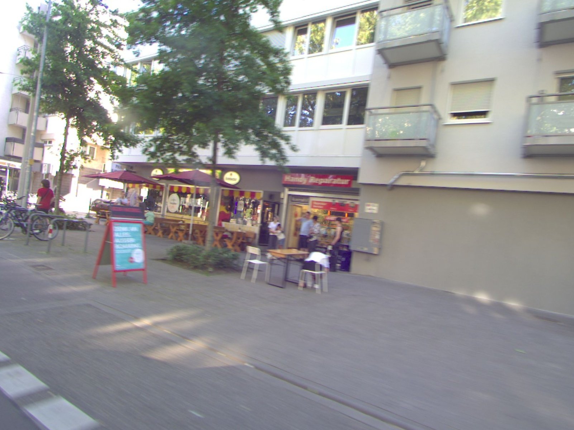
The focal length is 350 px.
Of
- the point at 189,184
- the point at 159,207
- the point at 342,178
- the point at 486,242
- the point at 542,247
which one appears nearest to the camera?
the point at 542,247

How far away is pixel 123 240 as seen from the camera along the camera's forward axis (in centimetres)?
641

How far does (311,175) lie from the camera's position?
13564 mm

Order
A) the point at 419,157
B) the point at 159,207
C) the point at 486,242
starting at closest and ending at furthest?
the point at 486,242
the point at 419,157
the point at 159,207

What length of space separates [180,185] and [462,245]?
13.6 meters

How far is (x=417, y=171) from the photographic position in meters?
10.4

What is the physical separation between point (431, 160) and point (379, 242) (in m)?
2.78

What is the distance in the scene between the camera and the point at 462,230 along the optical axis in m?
10.1

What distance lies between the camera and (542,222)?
9093mm

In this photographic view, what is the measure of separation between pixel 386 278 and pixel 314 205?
4144mm

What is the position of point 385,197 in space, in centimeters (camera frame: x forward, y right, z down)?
(1141, 314, -53)

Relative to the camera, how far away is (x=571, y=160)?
343 inches

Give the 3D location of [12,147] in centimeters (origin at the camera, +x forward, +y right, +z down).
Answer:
(3090, -2415, -567)

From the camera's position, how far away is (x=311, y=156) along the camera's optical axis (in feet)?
42.5

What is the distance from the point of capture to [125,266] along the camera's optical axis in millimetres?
6340

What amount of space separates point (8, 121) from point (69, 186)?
7212 millimetres

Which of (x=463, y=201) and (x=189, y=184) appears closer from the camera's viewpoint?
(x=463, y=201)

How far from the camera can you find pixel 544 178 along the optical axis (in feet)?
29.4

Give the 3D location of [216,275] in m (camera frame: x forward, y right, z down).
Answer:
(8.53, -1.71, 1.41)

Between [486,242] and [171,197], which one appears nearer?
[486,242]

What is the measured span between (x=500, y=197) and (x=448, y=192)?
4.32ft

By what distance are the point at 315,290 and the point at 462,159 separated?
562 cm

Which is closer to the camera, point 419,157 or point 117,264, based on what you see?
point 117,264
